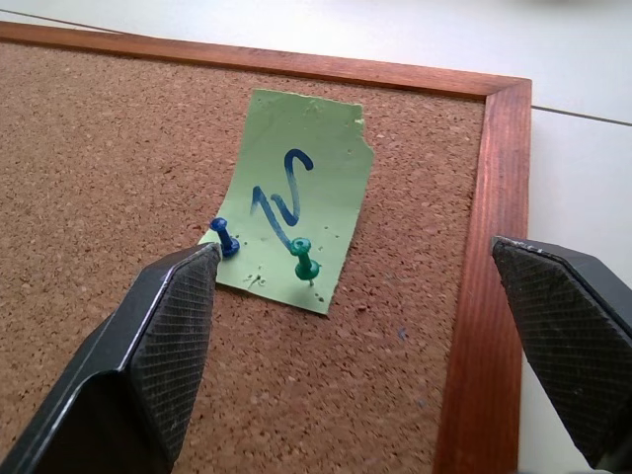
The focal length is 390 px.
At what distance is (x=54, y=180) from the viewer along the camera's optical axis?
0.521ft

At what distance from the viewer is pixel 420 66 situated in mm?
186

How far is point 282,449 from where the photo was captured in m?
0.094

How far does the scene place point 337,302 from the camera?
11.7cm

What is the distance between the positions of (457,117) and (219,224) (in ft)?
0.365

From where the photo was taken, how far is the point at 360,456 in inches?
3.62

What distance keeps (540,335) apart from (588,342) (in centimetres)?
1.4

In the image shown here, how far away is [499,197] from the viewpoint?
13.5cm

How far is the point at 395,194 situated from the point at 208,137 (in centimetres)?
8.4

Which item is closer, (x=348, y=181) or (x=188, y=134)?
(x=348, y=181)

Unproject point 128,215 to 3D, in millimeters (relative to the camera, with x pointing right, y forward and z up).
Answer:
(-68, 144, 8)

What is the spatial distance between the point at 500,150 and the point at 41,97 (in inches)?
8.66

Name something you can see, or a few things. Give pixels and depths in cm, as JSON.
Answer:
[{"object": "pinned green note", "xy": [293, 200], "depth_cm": 14.2}, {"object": "corkboard", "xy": [110, 148], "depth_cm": 16.9}]

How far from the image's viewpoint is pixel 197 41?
0.218 metres

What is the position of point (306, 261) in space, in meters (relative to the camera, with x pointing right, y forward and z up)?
(-0.001, 0.115, -0.007)

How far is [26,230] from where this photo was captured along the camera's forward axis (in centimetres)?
14.3

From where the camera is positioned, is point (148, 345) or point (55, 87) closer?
point (148, 345)

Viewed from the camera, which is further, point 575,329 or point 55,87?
point 55,87
